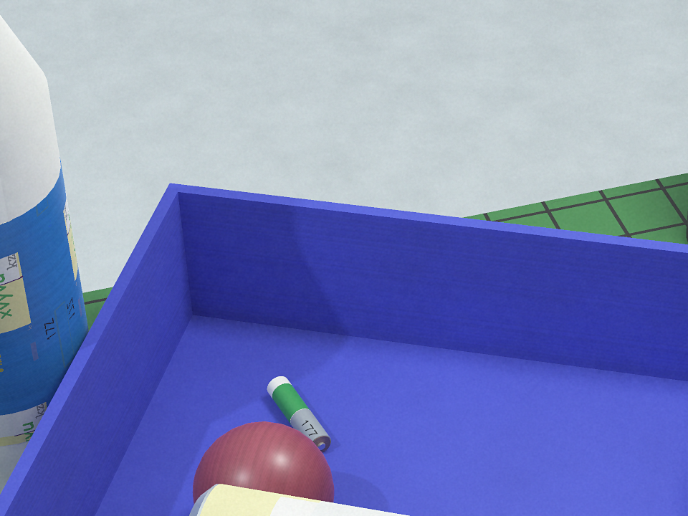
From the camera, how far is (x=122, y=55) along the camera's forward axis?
92.84 inches

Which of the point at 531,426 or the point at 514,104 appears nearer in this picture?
the point at 531,426

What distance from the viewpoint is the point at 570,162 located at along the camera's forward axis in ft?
7.040

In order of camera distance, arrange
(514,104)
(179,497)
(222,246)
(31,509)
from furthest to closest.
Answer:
(514,104) → (222,246) → (179,497) → (31,509)

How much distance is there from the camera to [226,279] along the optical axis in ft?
2.965

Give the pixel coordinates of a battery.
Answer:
[297, 412]

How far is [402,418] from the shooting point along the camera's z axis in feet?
2.825

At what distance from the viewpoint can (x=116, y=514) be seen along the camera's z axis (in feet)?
2.698

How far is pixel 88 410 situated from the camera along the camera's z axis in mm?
799

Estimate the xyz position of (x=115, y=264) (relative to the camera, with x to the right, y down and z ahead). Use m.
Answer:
(-0.238, 0.007, 2.040)

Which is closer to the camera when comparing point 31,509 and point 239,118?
point 31,509

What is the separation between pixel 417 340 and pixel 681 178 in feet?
0.611

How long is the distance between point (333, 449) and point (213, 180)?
1320 mm

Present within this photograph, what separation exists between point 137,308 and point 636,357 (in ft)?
0.726

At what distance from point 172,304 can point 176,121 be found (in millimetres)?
1368

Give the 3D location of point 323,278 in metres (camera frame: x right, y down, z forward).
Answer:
(-0.009, 0.009, 0.888)

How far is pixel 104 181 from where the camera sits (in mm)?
2157

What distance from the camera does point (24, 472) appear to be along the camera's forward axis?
2.433 feet
